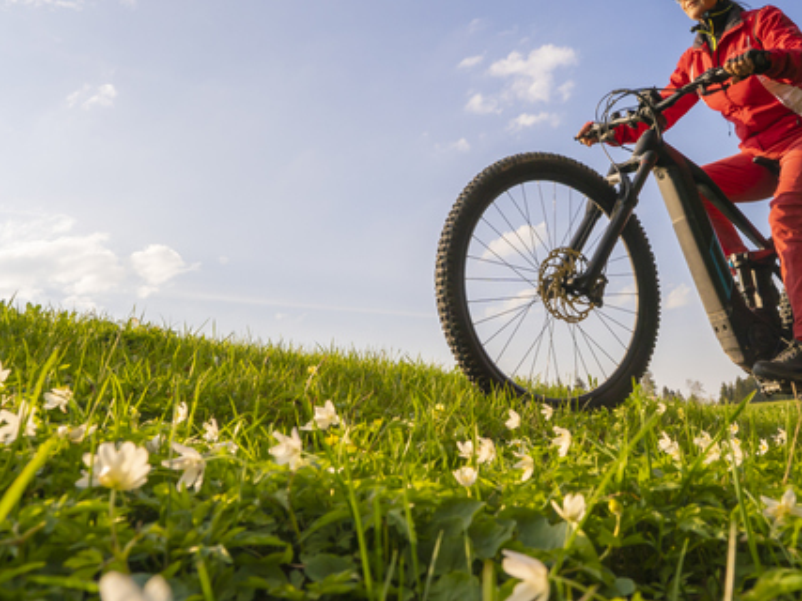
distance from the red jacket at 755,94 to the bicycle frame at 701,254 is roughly 0.63 metres
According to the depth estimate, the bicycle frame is 2.65 metres from the camera.
